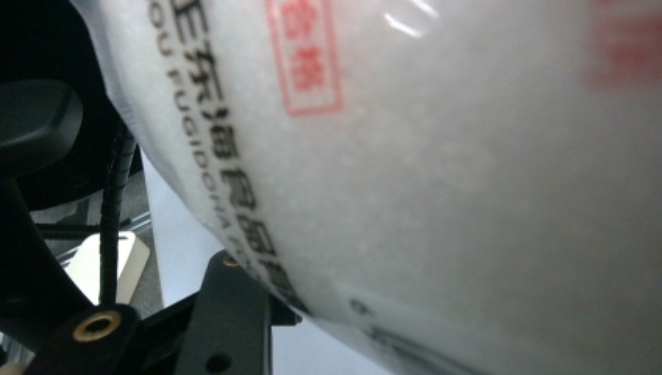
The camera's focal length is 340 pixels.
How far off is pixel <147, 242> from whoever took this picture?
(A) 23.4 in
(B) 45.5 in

B

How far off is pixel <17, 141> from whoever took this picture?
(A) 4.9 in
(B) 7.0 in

B

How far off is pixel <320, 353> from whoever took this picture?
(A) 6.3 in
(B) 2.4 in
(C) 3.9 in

A

